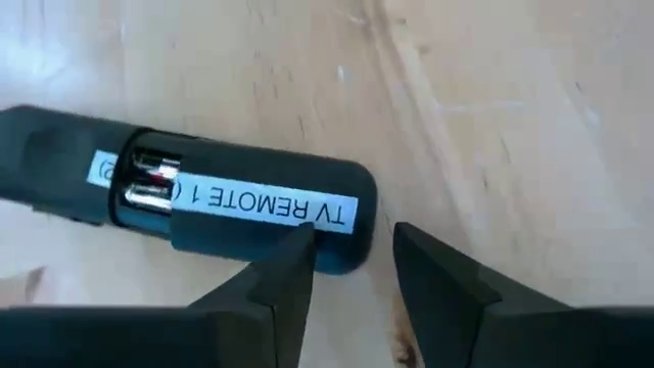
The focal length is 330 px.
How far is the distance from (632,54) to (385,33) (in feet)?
0.283

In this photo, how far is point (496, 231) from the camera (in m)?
0.112

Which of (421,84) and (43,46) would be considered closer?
(421,84)

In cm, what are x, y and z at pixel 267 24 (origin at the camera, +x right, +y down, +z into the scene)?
(-2.5, -7.1, 14.7)

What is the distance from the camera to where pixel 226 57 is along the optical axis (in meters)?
0.148

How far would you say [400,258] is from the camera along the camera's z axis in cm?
9.8

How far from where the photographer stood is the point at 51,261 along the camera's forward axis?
5.68 inches

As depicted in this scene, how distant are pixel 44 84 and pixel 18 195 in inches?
3.13

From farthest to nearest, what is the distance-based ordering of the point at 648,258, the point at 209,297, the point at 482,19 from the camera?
the point at 482,19 → the point at 648,258 → the point at 209,297

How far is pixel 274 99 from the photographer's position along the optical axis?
5.47 inches

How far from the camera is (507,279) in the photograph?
0.068 m

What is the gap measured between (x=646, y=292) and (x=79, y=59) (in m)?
0.249

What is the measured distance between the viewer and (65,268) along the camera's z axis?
142 mm

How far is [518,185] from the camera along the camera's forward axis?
11.3cm

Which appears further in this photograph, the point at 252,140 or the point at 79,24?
the point at 79,24

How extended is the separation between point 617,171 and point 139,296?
0.589 ft

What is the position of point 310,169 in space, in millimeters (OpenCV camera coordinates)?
(-5, -5, 110)
